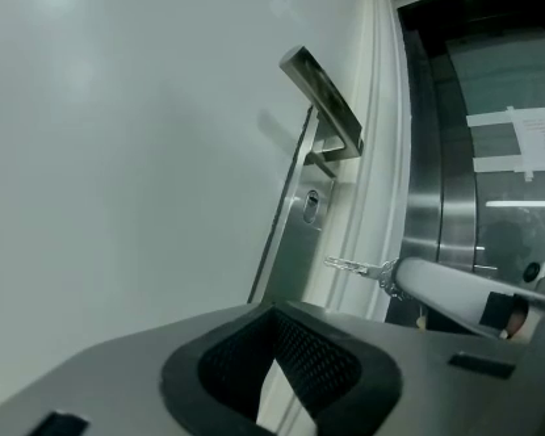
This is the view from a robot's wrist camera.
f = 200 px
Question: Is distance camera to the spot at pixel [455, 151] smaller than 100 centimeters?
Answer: Yep.

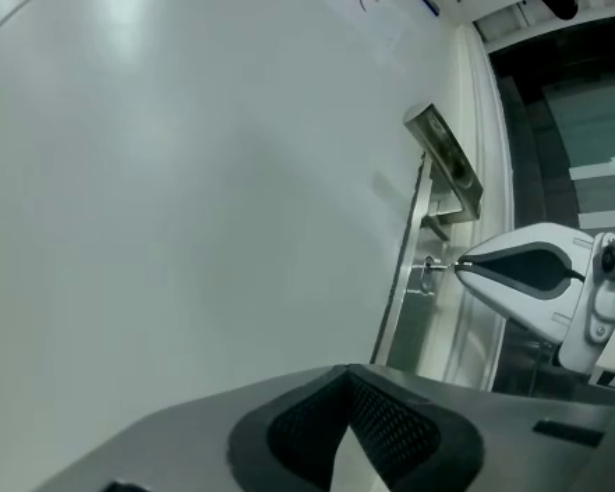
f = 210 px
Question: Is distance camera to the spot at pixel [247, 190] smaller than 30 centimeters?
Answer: Yep.

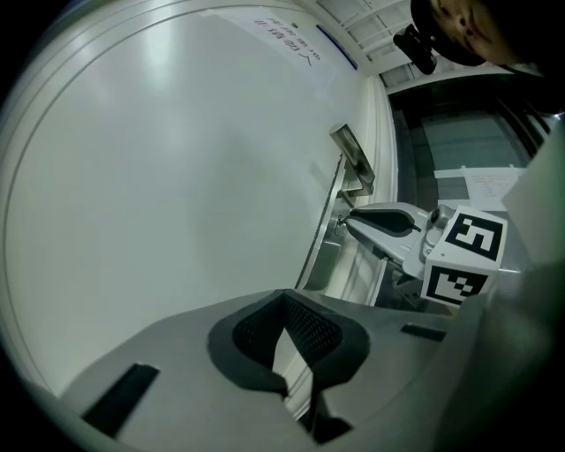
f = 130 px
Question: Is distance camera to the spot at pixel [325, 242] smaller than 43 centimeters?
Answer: Yep.

